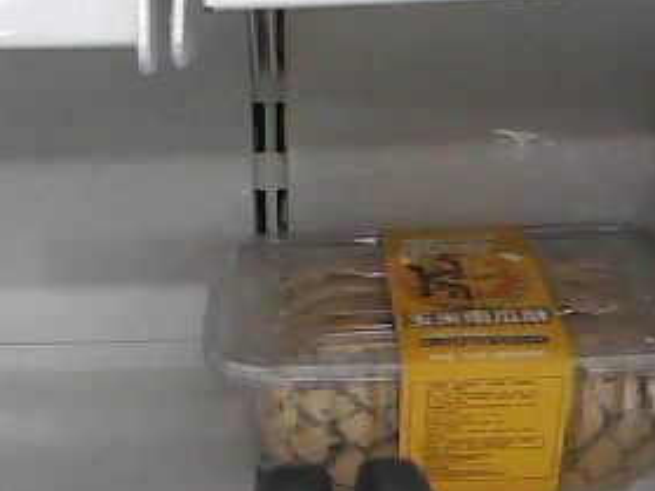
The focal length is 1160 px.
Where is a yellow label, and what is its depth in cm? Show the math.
Location: (484, 344)
Endpoints: (403, 371), (571, 357)
Size in pixels = sqrt((571 - 403)**2 + (371 - 357)**2) = 169 px
Real size ~ 7.2 cm
Depth = focal length * real size / size in pixels = 1160 * 7.2 / 169 = 49.4 cm
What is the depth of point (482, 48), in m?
0.613
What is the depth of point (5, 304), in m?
0.666
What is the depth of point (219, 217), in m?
0.648
